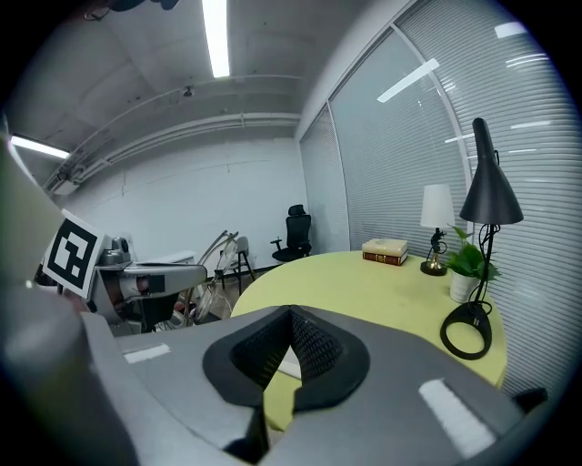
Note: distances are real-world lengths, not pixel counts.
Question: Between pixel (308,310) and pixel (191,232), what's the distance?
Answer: 113.9 inches

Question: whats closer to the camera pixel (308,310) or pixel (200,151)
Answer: Pixel (308,310)

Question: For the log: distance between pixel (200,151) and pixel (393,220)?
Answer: 128.3 inches

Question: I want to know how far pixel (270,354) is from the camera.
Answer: 3.0 inches

